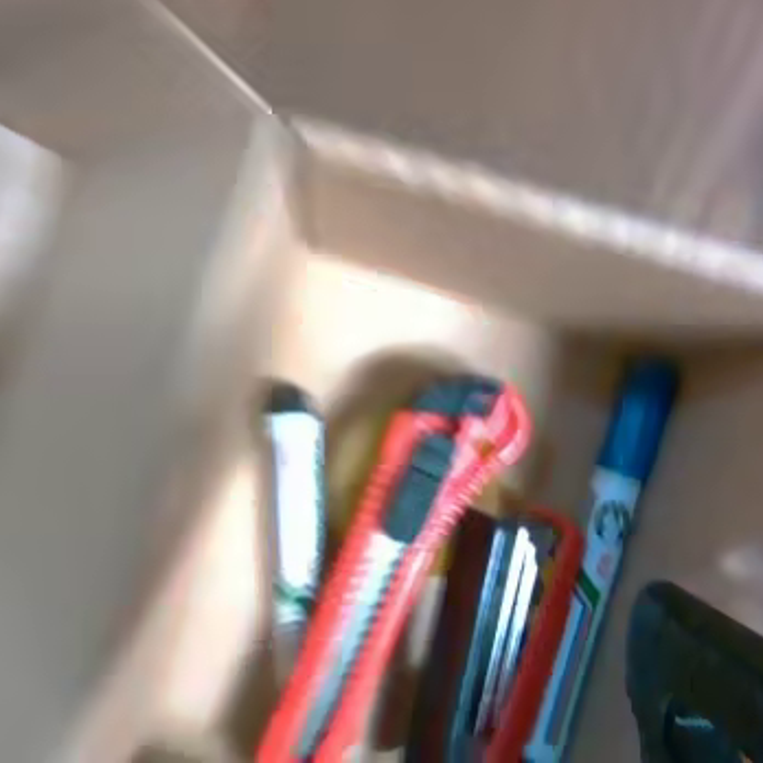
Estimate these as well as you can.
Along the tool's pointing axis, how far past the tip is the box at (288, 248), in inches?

6.6 inches ahead.

